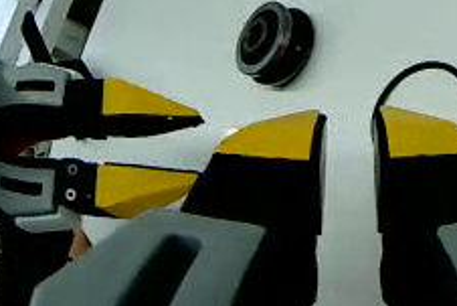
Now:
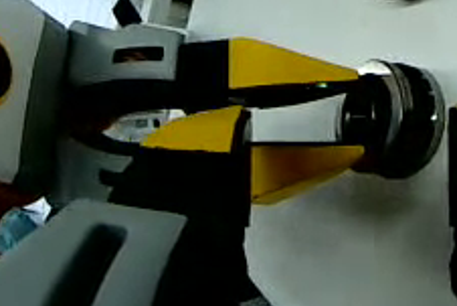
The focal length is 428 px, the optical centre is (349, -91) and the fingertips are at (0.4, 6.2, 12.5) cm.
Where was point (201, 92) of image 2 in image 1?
[83, 117]
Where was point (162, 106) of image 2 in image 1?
[62, 134]
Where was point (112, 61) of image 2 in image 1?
[14, 90]
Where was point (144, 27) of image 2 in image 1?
[42, 65]
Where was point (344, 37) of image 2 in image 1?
[221, 95]
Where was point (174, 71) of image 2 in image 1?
[62, 100]
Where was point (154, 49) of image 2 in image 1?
[48, 82]
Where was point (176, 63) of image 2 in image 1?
[64, 94]
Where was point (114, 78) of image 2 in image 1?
[15, 102]
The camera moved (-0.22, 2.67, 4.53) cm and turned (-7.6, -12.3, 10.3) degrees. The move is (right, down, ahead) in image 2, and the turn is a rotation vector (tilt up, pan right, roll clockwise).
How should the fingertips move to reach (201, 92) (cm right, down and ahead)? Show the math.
In image 1: (83, 117)
Lens distortion: too large to triangulate
Estimated depth ≈ 13.8 cm
Right of the camera ≈ -5.4 cm
Down from the camera ≈ 6.6 cm
From the fingertips = (right, down, depth) - fingertips = (-5.4, 6.6, 13.8) - (0.4, 6.2, 12.5) = (-5.8, 0.4, 1.3) cm
Between the fingers? no
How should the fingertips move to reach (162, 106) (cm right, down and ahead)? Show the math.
In image 1: (62, 134)
Lens distortion: too large to triangulate
Estimated depth ≈ 14.1 cm
Right of the camera ≈ -7.2 cm
Down from the camera ≈ 7.5 cm
From the fingertips = (right, down, depth) - fingertips = (-7.2, 7.5, 14.1) - (0.4, 6.2, 12.5) = (-7.6, 1.3, 1.6) cm
Between the fingers? no
